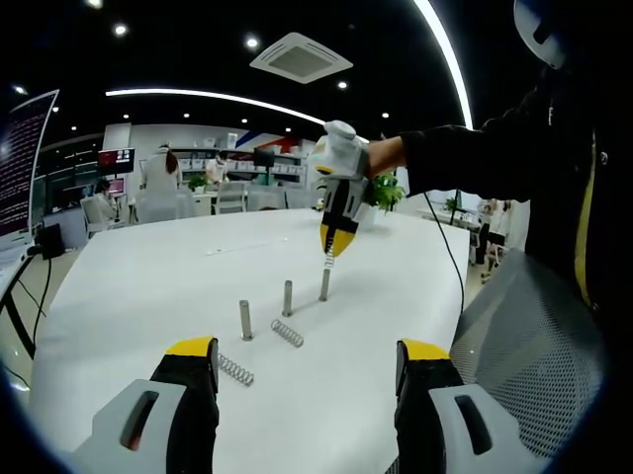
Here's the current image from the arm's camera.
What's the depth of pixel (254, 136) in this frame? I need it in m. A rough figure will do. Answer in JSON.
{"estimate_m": 5.6}
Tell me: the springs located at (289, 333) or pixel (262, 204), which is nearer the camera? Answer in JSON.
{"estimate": "springs located at (289, 333)"}
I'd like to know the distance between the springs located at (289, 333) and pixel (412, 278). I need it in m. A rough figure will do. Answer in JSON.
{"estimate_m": 0.4}
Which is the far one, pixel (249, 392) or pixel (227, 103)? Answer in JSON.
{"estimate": "pixel (227, 103)"}
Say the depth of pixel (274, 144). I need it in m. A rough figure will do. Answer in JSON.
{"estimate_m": 6.0}
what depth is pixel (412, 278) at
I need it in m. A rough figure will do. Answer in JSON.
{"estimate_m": 0.5}
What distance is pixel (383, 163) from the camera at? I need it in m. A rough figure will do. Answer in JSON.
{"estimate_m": 0.3}
